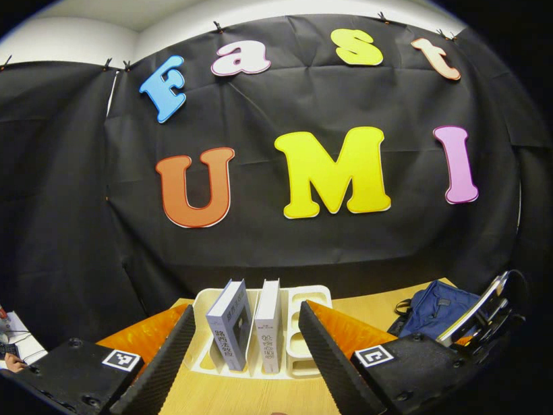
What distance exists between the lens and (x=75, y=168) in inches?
19.48

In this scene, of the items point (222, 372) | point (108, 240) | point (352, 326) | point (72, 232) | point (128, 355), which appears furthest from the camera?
point (108, 240)

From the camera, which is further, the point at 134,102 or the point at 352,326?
the point at 134,102

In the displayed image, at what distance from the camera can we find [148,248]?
65.5cm

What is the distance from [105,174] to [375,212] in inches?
38.07

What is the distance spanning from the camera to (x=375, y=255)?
0.603 meters

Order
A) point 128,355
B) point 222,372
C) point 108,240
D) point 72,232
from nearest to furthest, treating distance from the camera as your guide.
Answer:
point 128,355 < point 222,372 < point 72,232 < point 108,240

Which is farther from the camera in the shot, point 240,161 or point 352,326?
point 240,161

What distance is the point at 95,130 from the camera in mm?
561

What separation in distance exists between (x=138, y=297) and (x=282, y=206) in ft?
2.456

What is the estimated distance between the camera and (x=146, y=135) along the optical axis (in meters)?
0.602

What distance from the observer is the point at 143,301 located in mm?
708

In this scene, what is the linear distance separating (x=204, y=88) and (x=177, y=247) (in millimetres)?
619

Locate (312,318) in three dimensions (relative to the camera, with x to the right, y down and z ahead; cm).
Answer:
(2.5, 7.8, 11.6)

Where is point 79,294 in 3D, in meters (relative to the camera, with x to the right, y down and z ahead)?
(-0.693, 0.354, 0.454)

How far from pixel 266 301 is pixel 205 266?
1.180 feet

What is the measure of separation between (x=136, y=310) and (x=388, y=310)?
0.979m

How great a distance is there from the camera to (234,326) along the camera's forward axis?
13.74 inches

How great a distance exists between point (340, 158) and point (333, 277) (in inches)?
16.14

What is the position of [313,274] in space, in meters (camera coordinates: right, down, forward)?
(0.120, 0.236, 0.636)

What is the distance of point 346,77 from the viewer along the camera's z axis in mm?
543

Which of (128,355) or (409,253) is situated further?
(409,253)

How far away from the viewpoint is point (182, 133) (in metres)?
0.601
